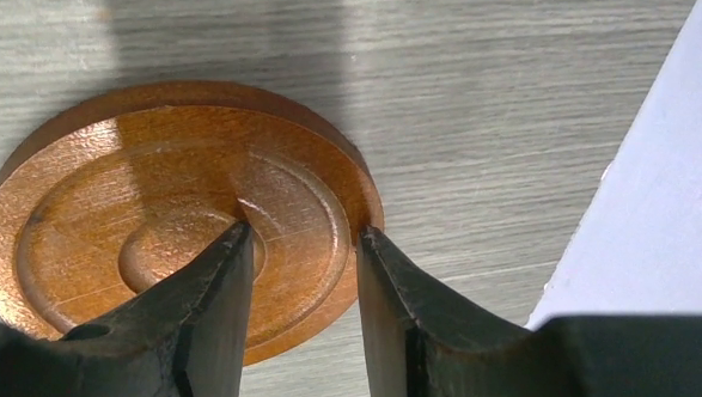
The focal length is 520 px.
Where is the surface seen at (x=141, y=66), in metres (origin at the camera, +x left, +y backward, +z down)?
(0.047, -0.111, -0.029)

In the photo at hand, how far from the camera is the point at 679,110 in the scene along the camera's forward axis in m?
0.209

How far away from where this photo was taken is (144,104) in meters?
0.112

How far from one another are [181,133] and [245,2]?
0.034 meters

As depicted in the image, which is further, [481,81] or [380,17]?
[481,81]

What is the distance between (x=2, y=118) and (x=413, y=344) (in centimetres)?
10.2

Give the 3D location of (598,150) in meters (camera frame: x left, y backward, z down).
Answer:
(-0.080, -0.172, -0.016)

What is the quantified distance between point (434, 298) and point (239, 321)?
0.050 m

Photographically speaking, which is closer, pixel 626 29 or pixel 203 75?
pixel 203 75

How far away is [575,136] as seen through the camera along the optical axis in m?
0.165

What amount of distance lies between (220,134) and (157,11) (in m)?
0.032

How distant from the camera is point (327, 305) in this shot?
0.561ft

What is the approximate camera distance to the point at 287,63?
0.395ft

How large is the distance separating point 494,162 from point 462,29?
5.0 centimetres

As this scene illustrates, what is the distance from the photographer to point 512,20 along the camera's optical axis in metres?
0.130

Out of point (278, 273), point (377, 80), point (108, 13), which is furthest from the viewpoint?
point (278, 273)

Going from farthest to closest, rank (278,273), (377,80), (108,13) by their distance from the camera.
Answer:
(278,273)
(377,80)
(108,13)

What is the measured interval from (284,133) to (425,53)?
0.040m

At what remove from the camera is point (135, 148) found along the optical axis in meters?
0.119

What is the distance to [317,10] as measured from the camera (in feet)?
0.372

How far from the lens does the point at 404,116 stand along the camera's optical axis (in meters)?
0.141

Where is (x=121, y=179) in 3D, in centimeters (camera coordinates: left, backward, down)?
(5.7, -12.4, -0.5)
